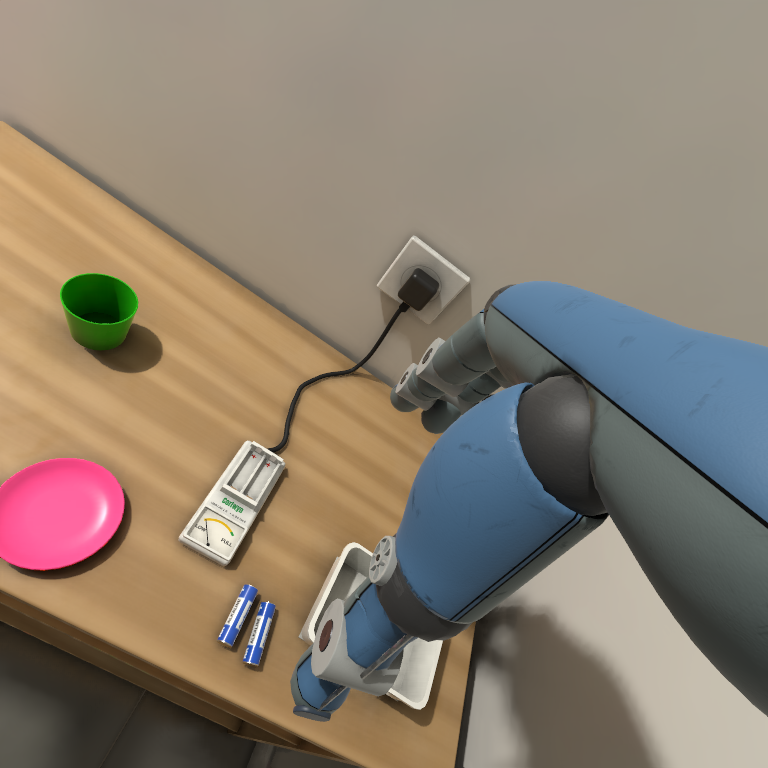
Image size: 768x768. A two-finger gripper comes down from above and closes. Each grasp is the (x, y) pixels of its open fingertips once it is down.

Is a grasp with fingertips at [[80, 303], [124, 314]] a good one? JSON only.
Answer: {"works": false, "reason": "too_narrow"}

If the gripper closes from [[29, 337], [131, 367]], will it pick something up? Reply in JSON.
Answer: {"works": false, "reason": "slips"}

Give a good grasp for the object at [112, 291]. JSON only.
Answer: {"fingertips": [[46, 311], [147, 322]]}

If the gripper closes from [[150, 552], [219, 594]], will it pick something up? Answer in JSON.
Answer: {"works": false, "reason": "misses"}

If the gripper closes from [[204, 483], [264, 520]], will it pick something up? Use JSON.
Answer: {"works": true}

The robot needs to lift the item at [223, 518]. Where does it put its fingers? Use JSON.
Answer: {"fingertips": [[204, 480], [267, 517]]}

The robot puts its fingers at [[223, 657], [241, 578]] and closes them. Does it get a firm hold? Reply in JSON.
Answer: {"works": true}

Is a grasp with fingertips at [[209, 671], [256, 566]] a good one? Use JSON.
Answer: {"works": true}

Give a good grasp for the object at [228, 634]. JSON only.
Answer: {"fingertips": [[218, 654], [249, 579]]}

